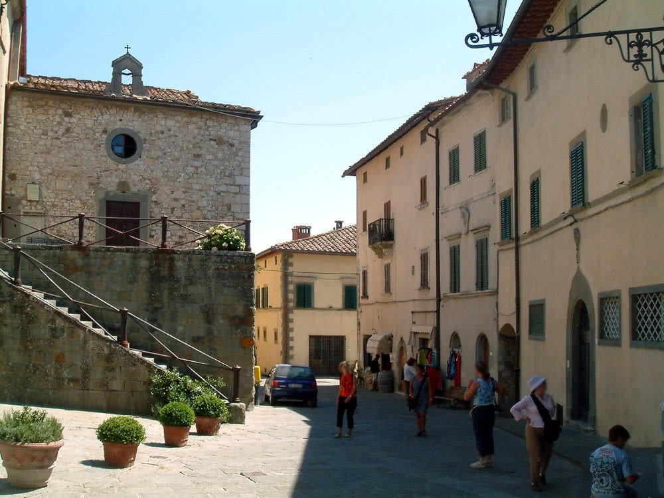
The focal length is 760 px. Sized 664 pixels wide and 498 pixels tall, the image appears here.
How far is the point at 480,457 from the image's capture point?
1058 cm

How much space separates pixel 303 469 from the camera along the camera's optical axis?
1030 centimetres

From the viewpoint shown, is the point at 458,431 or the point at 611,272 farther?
the point at 458,431

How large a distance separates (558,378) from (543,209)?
3.79 metres

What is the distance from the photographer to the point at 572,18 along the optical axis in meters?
14.8

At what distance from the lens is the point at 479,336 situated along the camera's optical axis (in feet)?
75.2

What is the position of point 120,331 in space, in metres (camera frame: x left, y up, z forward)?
(4.77, -1.85, 17.08)

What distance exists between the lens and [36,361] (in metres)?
14.6

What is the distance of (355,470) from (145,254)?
370 inches

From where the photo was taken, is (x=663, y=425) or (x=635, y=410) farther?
(x=635, y=410)

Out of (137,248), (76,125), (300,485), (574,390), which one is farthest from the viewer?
(76,125)

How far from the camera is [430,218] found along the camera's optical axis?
27.6 metres

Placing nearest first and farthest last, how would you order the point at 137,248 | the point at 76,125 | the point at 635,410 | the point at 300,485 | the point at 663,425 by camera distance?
the point at 663,425 < the point at 300,485 < the point at 635,410 < the point at 137,248 < the point at 76,125

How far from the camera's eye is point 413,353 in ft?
96.5

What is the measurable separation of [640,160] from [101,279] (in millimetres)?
12019

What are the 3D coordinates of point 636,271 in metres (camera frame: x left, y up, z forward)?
(-4.67, -0.35, 11.62)

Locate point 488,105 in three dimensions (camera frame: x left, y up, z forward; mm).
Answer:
(-4608, 4237, 22312)

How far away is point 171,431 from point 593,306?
7678 mm

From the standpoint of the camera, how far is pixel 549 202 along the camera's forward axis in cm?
1662

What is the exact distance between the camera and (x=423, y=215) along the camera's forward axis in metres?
28.5

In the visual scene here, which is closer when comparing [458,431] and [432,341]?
[458,431]

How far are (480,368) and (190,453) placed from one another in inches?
175

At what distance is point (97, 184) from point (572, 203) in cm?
1295
